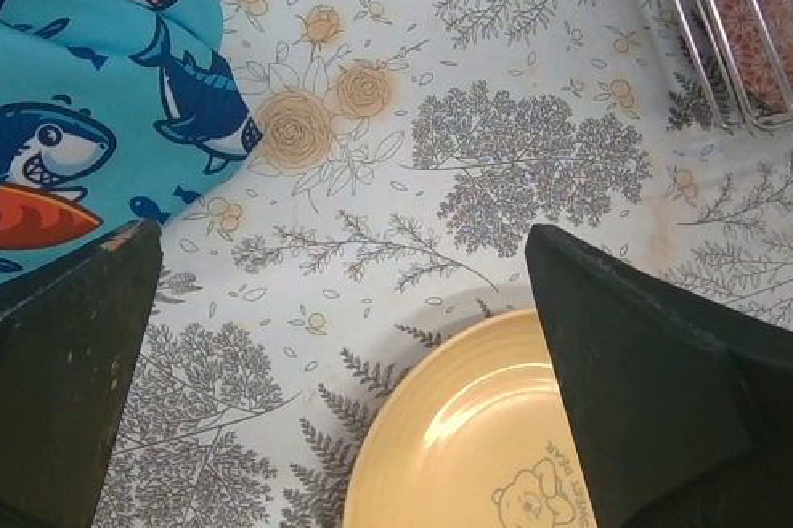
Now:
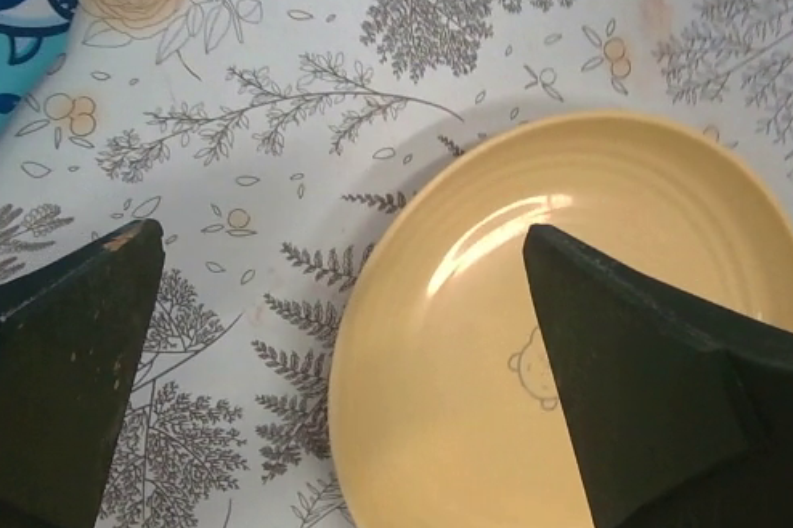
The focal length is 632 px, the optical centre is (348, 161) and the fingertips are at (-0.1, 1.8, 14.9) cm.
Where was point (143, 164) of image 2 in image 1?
[262, 262]
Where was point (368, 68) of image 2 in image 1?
[437, 235]
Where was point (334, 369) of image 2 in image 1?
[357, 463]
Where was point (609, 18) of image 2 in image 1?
[623, 243]
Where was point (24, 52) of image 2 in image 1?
[215, 167]
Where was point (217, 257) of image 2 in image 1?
[293, 345]
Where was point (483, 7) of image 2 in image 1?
[531, 212]
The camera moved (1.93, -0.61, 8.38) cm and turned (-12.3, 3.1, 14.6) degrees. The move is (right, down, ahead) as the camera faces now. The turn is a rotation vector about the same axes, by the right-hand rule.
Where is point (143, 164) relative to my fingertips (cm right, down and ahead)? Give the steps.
Match in image 1: (262, 262)
Lens distortion: small
Corrected for the turn = (262, 262) rotated by (12.3, -3.1, -14.6) degrees = (240, 150)
Parallax in x = 240 − 143 = 97 px
Pixels from centre = 240 − 348 = -108 px
Depth = (focal length × move right − pixels from centre × move ahead) / parallax = (632 × 1.93 − (-108) × 8.38) / 97 = (1219.76 − (-905.04)) / 97 = 2124.8 / 97 = 21.9 cm
Right of the camera = (x − centre x) × depth / focal length = (143 − 348) × 21.9 / 632 = -7.1 cm
Down from the camera = (y − centre y) × depth / focal length = (164 − 161) × 21.9 / 632 = 0.1 cm
From the fingertips = (right, down, depth) − fingertips = (-7.1, 0.1, 21.9) − (-0.1, 1.8, 14.9) = (-7.0, -1.7, 7.0) cm
Would closing now pinch that exact spot? no
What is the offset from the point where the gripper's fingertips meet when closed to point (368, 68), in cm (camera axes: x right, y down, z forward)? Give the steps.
Match in image 1: (437, 235)
Lens distortion: small
Corrected for the turn = (437, 235) rotated by (12.3, -3.1, -14.6) degrees = (401, 80)
Parallax in x = 401 − 368 = 33 px
Pixels from centre = 401 − 348 = 53 px
Depth = (focal length × move right − pixels from centre × move ahead) / parallax = (632 × 1.93 − 53 × 8.38) / 33 = (1219.76 − 444.14) / 33 = 775.62 / 33 = 23.5 cm
Right of the camera = (x − centre x) × depth / focal length = (368 − 348) × 23.5 / 632 = 0.7 cm
Down from the camera = (y − centre y) × depth / focal length = (68 − 161) × 23.5 / 632 = -3.5 cm
From the fingertips = (right, down, depth) − fingertips = (0.7, -3.5, 23.5) − (-0.1, 1.8, 14.9) = (0.8, -5.3, 8.6) cm
Would closing now pinch that exact spot? no
